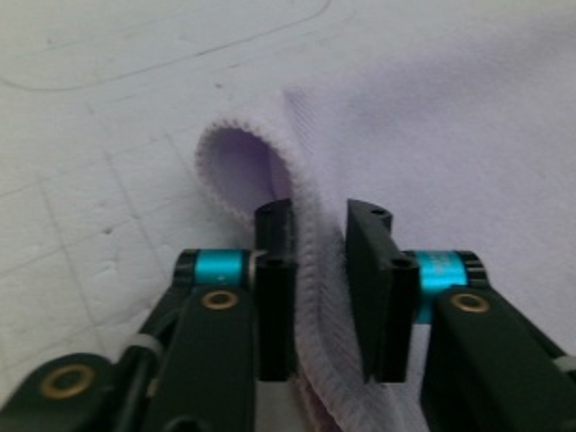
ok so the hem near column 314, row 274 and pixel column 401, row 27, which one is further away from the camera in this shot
Pixel column 401, row 27.
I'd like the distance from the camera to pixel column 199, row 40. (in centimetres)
15.8 cm.
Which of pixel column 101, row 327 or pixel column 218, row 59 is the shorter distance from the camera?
Pixel column 101, row 327.
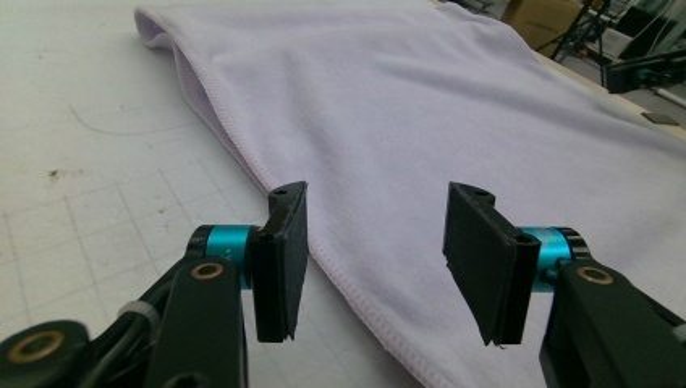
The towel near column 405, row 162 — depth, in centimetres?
21.7 cm.
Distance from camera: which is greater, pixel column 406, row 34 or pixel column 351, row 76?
Pixel column 406, row 34.
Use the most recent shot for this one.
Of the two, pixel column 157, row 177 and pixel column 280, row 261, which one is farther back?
Pixel column 157, row 177.
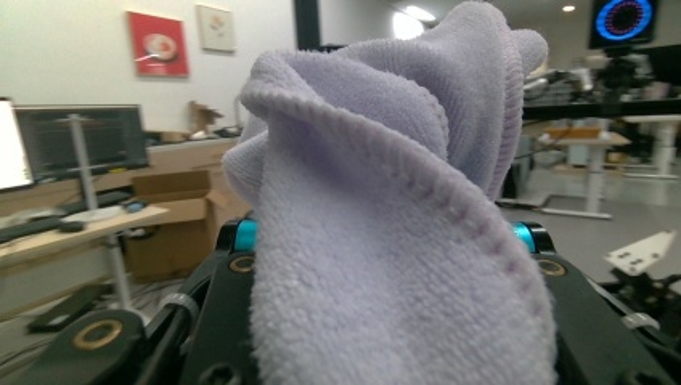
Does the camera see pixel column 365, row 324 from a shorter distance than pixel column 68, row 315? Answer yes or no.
Yes.
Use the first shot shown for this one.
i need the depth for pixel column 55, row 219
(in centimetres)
11.1 cm.
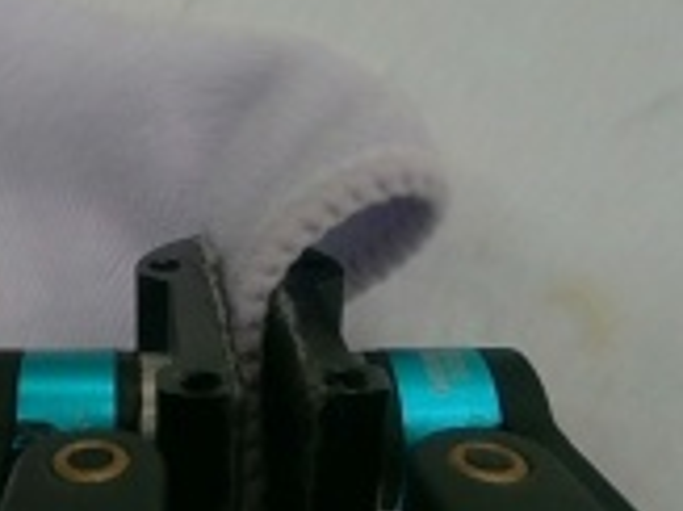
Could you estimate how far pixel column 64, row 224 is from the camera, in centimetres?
13.3 cm.
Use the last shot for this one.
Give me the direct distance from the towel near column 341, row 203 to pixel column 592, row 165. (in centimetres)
4.4 cm.
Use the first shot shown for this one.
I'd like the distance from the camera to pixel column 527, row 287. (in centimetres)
10.2 cm.
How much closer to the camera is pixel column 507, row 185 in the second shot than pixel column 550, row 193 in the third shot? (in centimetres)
334.4 cm.
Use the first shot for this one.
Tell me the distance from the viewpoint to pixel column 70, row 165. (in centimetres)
12.1 cm.
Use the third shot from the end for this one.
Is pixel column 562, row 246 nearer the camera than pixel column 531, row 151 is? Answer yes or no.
Yes.
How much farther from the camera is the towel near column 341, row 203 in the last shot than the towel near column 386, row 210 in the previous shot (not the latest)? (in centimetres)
3.7 cm.
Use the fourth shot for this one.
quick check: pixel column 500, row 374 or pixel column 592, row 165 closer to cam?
Pixel column 500, row 374.
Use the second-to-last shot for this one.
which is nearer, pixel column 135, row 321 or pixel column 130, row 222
Pixel column 135, row 321.
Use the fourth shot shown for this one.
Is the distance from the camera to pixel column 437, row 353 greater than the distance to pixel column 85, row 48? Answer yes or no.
No.
